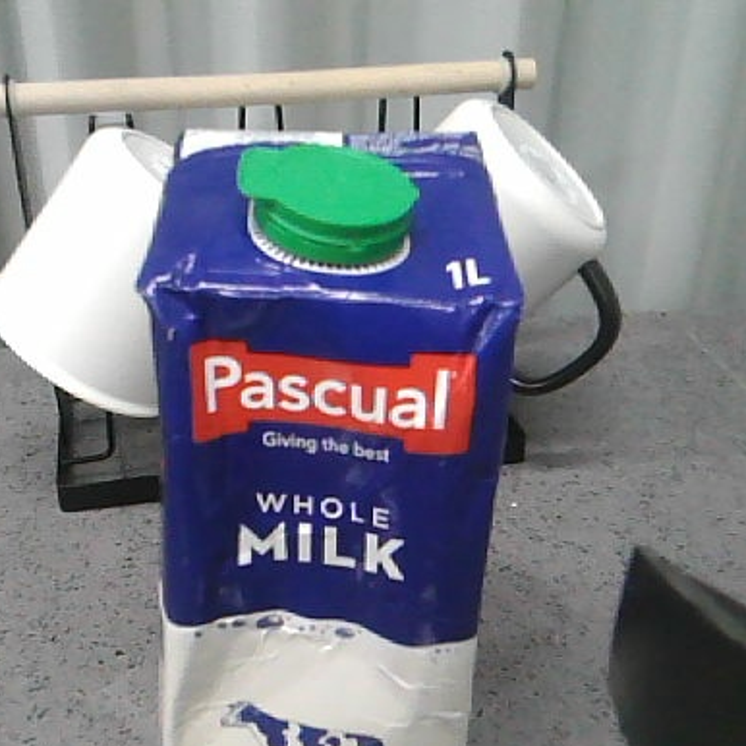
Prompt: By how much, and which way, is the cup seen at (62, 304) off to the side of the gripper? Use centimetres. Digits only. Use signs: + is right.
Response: -8.0

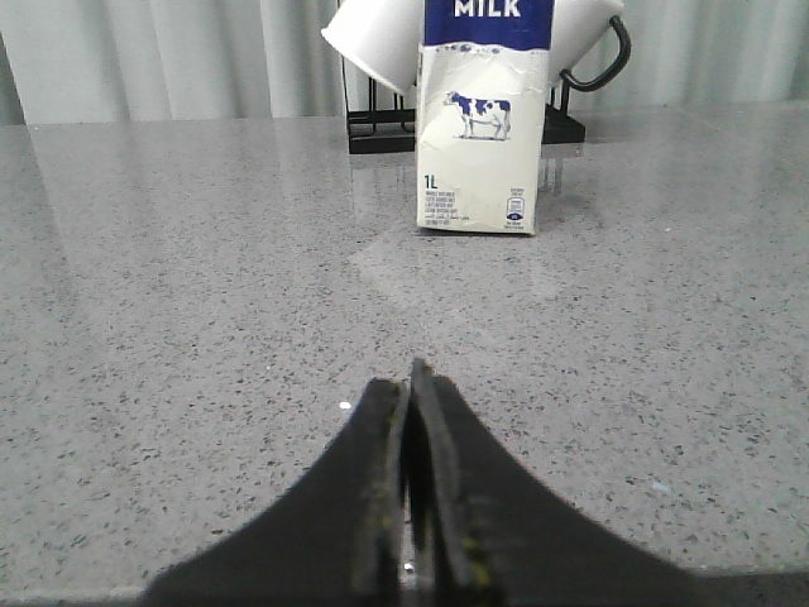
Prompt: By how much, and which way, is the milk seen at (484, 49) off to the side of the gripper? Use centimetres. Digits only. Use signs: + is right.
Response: 4.8

